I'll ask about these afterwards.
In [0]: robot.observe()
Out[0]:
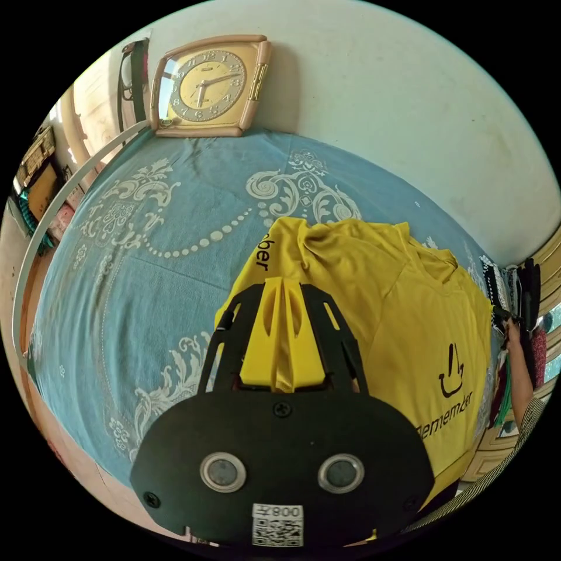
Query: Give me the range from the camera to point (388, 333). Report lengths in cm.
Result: 27.7 centimeters
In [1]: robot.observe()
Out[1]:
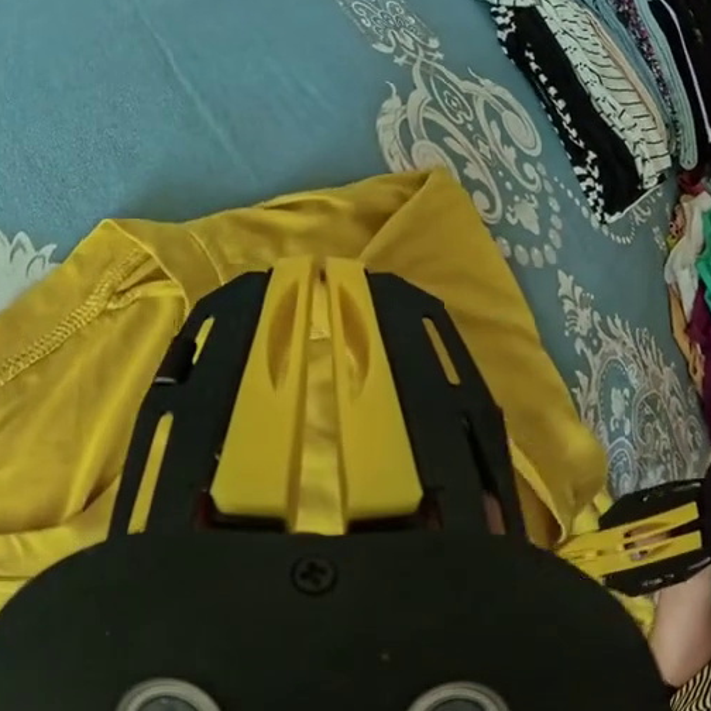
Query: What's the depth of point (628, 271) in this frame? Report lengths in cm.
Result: 61.6 centimeters
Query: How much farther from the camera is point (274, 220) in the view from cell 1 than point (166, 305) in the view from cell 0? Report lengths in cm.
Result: 6.9 centimeters
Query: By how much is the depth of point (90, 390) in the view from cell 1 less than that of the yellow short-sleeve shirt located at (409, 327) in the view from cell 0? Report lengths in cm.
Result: 5.6 centimeters
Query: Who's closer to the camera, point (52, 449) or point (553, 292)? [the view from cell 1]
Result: Point (52, 449)
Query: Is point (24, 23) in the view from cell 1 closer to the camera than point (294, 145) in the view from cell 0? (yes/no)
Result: Yes
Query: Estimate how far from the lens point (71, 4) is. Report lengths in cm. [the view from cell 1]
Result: 21.9 centimeters
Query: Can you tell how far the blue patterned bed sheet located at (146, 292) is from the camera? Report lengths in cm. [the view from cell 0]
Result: 23.4 centimeters
